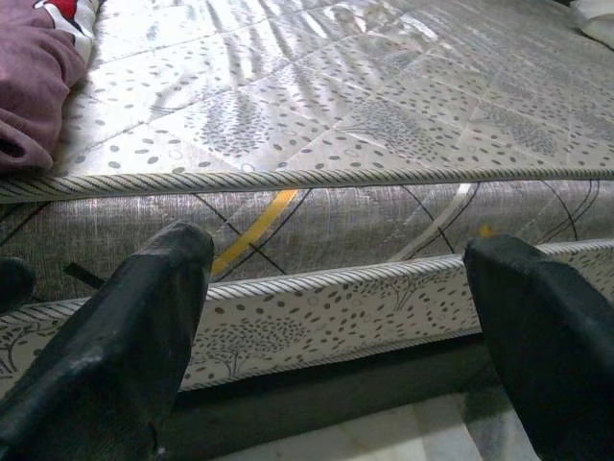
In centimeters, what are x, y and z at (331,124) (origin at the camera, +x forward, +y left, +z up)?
(34.1, -2.1, 8.8)

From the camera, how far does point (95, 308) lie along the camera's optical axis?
6.1 centimetres

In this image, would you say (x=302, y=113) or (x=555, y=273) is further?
(x=302, y=113)

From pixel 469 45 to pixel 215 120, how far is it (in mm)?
516

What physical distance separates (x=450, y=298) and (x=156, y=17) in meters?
0.45

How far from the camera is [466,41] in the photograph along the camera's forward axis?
0.65m

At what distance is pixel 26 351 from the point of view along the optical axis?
244mm

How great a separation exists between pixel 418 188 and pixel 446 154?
0.221ft

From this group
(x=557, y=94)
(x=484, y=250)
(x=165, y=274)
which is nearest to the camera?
(x=165, y=274)

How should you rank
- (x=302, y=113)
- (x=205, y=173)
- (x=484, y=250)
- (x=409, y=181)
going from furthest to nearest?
1. (x=302, y=113)
2. (x=409, y=181)
3. (x=205, y=173)
4. (x=484, y=250)

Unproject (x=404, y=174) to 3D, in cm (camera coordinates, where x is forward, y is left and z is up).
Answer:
(29.4, -7.3, 3.9)

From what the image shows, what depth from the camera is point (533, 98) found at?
0.50 m

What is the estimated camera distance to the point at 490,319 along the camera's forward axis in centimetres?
9.0

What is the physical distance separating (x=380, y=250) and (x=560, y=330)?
235 millimetres

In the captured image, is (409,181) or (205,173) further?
(409,181)

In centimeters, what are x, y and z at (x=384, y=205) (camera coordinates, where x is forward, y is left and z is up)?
(28.8, -5.7, 1.5)

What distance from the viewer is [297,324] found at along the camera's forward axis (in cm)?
31.8

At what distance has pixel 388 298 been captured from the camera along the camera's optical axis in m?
0.33

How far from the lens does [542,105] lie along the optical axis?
1.613 ft

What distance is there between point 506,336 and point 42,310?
9.58 inches

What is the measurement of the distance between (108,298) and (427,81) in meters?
0.48

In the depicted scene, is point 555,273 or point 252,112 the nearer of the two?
point 555,273

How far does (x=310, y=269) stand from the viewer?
284 millimetres
